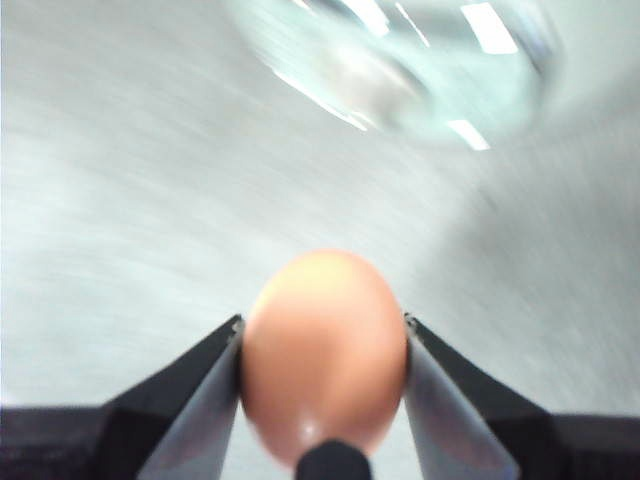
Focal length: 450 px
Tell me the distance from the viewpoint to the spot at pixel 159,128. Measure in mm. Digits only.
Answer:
285
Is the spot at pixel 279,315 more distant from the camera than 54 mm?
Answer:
yes
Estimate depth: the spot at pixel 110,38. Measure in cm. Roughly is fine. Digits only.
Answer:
30
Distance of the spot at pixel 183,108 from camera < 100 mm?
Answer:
no
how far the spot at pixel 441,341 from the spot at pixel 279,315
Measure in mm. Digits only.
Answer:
41
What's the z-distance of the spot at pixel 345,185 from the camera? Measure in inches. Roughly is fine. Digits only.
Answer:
10
